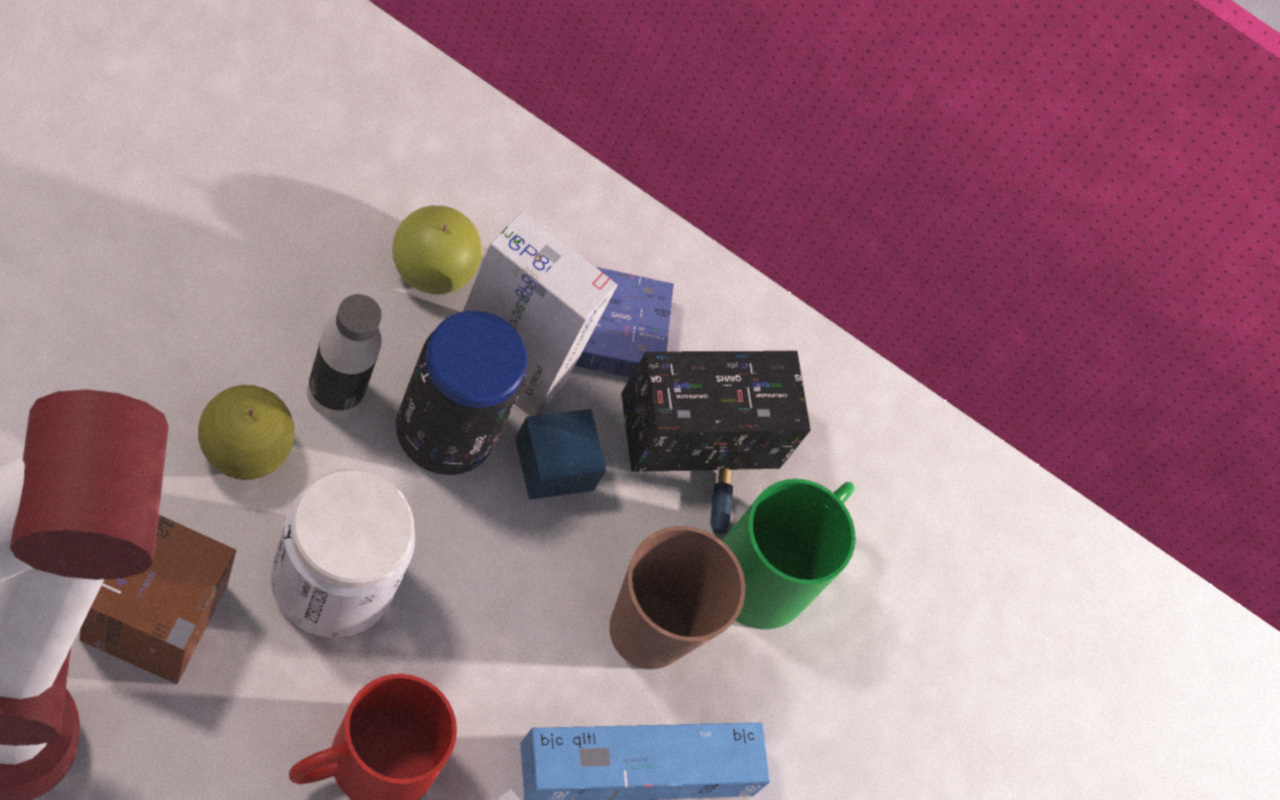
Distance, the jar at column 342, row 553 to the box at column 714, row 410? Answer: 0.31 metres
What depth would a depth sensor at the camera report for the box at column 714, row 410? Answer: 1.62 metres
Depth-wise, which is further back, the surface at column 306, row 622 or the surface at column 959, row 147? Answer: the surface at column 959, row 147
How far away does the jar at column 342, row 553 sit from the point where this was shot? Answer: 1.46 metres
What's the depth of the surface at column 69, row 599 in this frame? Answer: 1.14 metres
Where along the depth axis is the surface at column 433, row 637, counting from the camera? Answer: 1.57 metres
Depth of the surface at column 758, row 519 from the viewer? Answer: 1.64 metres
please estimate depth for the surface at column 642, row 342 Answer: 1.68 metres
